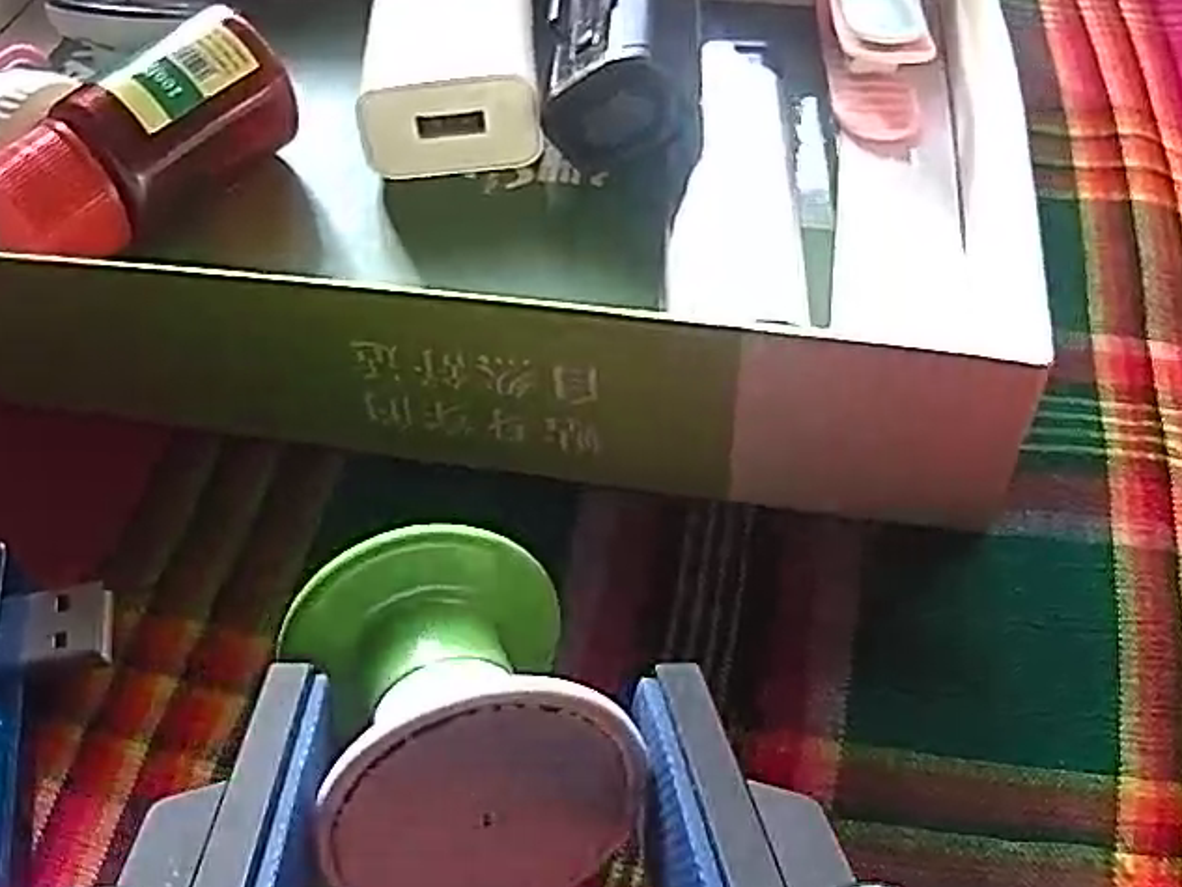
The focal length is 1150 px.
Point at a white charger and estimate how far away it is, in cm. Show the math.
Location: (454, 70)
Opposite edges: (358, 85), (539, 70)
Size in the image = sqrt((539 - 358)^2 + (85 - 70)^2) = 182 px
True size: about 3.2 cm
Distance = focal length * true size / size in the image = 1150 * 3.2 / 182 = 20.2 cm
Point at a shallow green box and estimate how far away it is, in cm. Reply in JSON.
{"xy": [900, 408], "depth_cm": 13.4}
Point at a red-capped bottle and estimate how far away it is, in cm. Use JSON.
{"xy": [195, 112], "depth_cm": 19.3}
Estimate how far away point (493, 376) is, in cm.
14.9
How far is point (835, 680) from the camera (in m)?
0.138
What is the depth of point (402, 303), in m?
0.142
